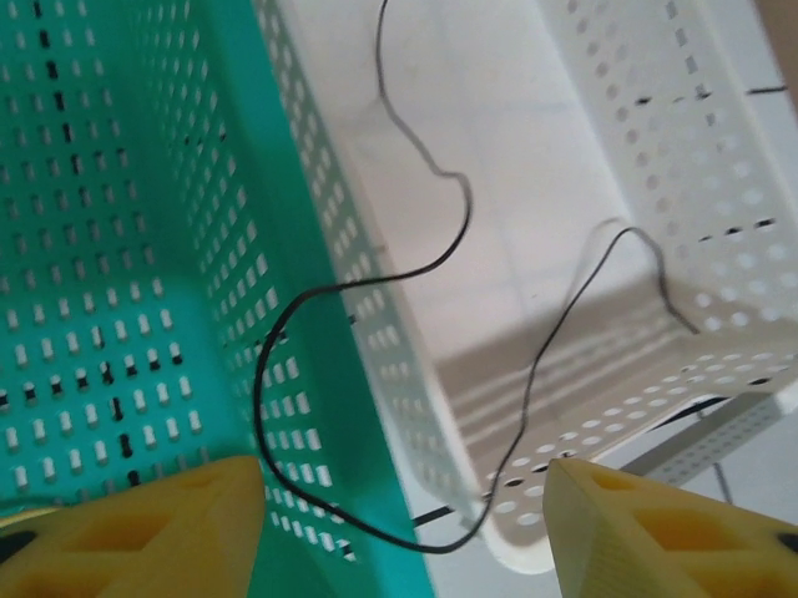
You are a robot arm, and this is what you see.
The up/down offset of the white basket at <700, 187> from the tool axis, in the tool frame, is 0.9 cm up.
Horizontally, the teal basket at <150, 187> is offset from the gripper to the left.
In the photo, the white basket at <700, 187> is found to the right of the gripper.
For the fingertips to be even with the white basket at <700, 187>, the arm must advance 20.0 cm.
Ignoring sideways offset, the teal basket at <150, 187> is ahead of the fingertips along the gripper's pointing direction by 14.8 cm.
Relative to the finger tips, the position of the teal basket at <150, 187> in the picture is higher.
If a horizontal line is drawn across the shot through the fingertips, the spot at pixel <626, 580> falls below it.
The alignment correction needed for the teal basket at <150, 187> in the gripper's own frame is 11.1 cm left and 2.1 cm up.
